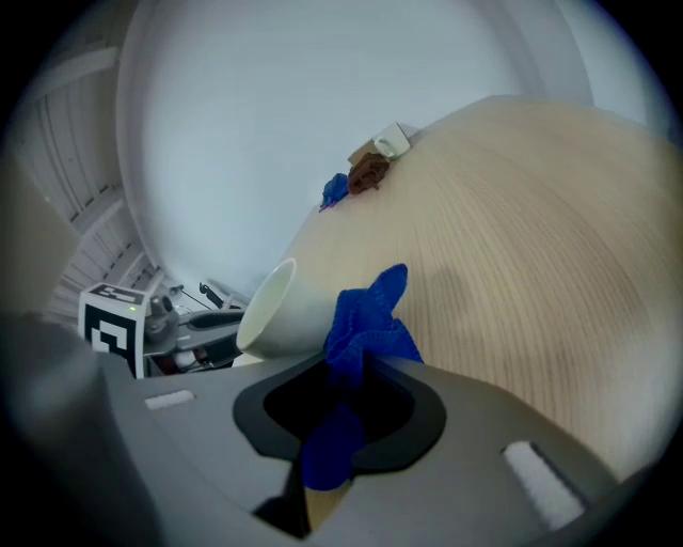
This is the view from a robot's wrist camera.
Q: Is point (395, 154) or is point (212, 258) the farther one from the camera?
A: point (212, 258)
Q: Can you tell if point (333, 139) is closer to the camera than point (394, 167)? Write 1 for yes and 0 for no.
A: 0
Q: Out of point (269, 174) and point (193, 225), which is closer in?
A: point (269, 174)
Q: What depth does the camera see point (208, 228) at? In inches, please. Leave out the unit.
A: 45.0
